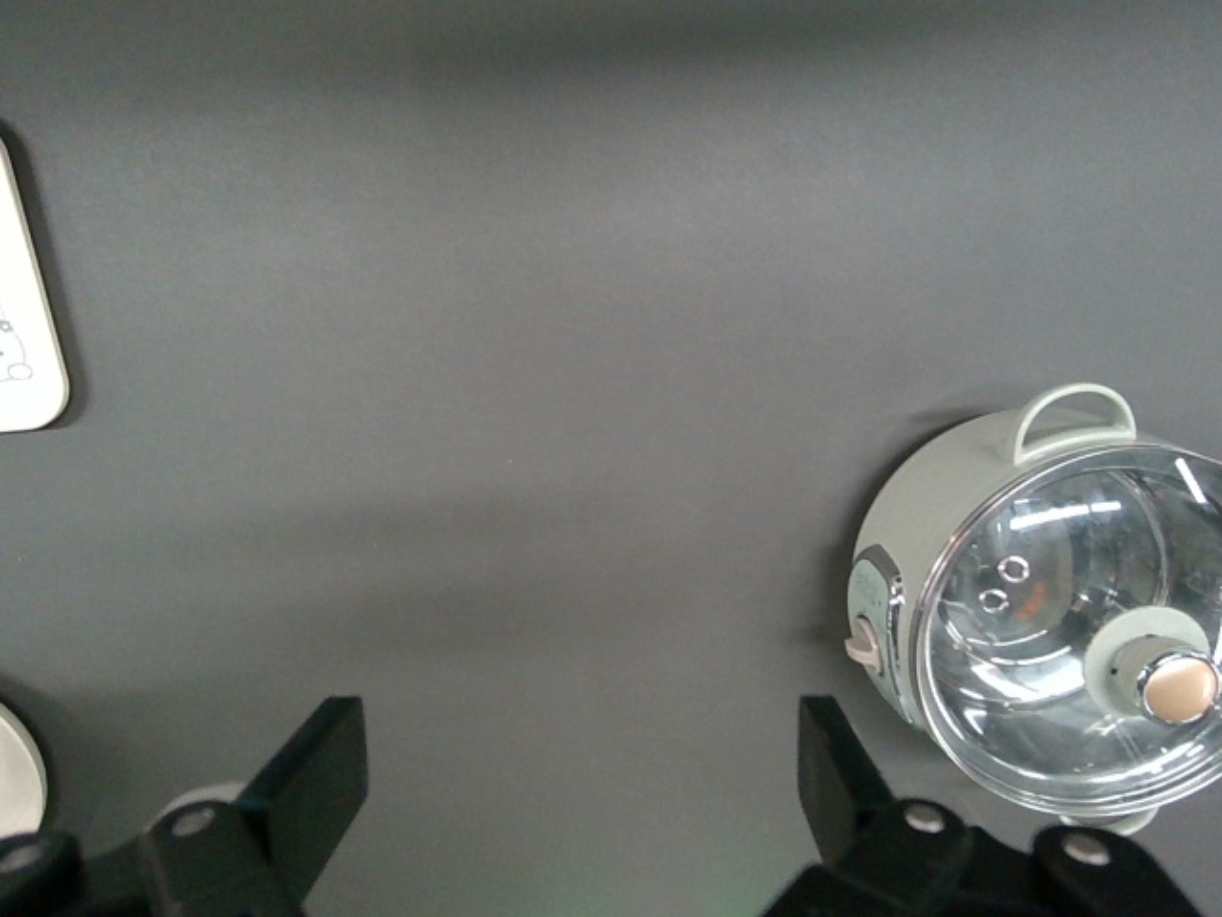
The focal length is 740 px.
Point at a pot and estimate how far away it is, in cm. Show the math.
Location: (1041, 600)
Opposite edges: (1032, 402), (1032, 809)
Span in pixels = 809 - 402 = 407 px
True span ≈ 25.9 cm
Depth = focal length * true span / span in pixels = 740 * 25.9 / 407 = 47.1 cm
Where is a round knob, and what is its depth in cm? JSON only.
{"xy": [1177, 686], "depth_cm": 39.7}
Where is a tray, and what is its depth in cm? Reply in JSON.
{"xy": [25, 308], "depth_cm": 52.3}
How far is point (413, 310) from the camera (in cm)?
52.8
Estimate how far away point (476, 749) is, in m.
0.61
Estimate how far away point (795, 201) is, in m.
0.51
